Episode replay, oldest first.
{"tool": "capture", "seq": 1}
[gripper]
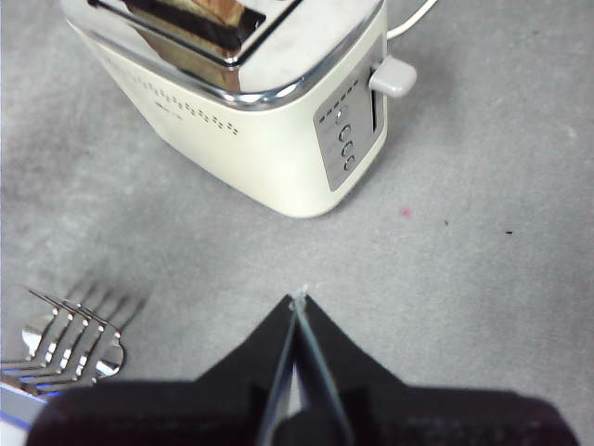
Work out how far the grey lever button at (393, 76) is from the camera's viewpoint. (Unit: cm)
30.2 cm

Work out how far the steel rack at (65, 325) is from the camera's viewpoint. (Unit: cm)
41.3 cm

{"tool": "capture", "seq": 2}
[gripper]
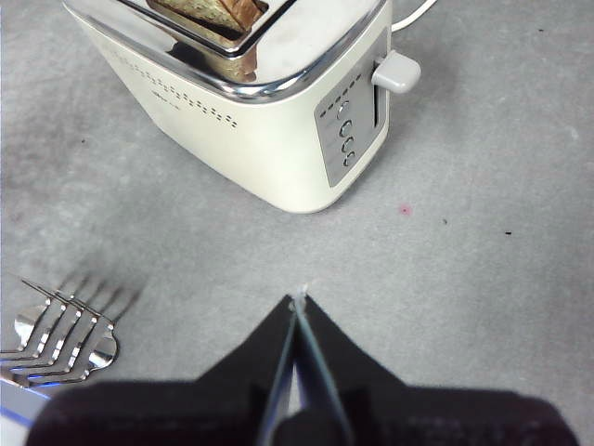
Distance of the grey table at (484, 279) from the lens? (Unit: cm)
35.9 cm

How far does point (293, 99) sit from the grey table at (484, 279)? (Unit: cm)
22.7 cm

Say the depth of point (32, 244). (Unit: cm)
44.9 cm

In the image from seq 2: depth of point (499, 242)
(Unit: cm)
37.0 cm

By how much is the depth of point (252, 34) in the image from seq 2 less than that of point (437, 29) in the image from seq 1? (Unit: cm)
22.4 cm

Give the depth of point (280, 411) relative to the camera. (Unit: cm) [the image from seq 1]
9.7 cm

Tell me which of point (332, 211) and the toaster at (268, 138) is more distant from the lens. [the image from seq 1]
point (332, 211)

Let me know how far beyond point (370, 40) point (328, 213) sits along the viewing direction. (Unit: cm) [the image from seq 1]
13.0 cm

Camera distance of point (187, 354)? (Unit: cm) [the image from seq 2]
37.6 cm

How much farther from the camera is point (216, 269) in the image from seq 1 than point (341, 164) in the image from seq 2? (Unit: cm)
6.2 cm

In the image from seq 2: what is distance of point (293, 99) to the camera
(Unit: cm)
25.7 cm

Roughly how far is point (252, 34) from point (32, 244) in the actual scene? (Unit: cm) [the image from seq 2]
34.7 cm

